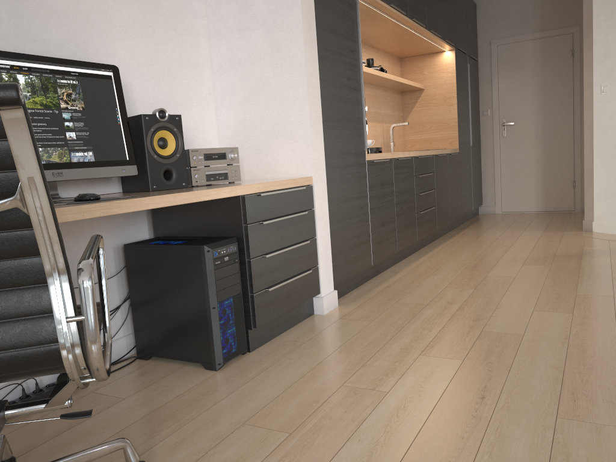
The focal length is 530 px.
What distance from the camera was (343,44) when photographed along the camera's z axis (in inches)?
124

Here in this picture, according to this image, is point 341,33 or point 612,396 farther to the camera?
point 341,33

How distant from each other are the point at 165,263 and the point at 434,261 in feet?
7.98

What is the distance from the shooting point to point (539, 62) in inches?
248

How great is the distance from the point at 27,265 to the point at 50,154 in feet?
3.49

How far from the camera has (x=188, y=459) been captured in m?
1.54

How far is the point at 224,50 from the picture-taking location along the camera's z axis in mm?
2959

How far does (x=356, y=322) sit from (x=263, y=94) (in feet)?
4.28

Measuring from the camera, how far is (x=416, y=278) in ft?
11.8

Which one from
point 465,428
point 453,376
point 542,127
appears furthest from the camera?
point 542,127

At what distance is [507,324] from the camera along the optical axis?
2.51 meters

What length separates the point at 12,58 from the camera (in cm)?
187

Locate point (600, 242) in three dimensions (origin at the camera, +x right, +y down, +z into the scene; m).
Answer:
(2.40, 0.09, 4.37)

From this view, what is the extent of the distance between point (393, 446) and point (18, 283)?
108 cm

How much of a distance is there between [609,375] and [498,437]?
0.63 metres

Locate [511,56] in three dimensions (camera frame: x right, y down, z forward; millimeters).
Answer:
(2456, -2107, 6453)

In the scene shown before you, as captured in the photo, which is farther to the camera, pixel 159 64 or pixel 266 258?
pixel 159 64

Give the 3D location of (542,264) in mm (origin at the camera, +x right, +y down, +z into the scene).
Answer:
(1625, 236, 3699)

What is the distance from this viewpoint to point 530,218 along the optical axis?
6.08 meters

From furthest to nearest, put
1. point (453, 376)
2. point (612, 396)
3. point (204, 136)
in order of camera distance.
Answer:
1. point (204, 136)
2. point (453, 376)
3. point (612, 396)

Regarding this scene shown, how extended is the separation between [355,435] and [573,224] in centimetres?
466

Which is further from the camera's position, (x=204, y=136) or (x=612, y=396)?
(x=204, y=136)

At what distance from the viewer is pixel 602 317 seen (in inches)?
98.6
